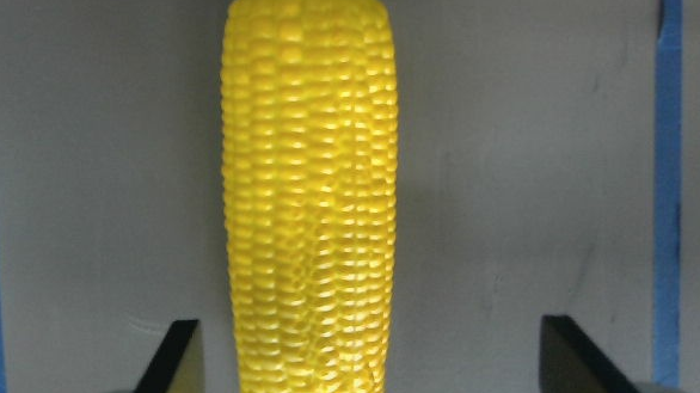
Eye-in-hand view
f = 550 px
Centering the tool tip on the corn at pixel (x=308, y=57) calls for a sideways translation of 16 millimetres to the left.
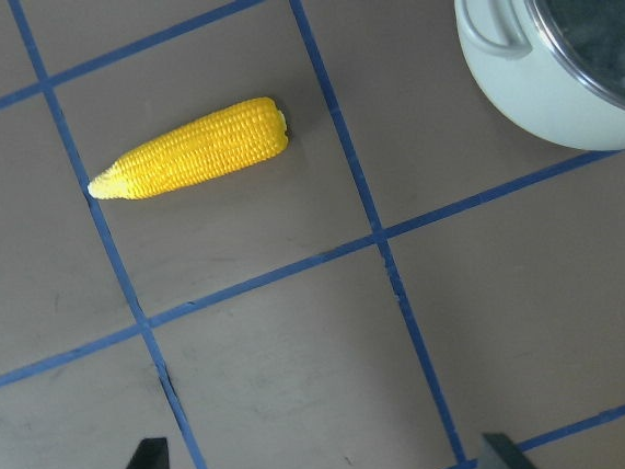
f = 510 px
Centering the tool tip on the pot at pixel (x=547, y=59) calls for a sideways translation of 161 millimetres to the right.
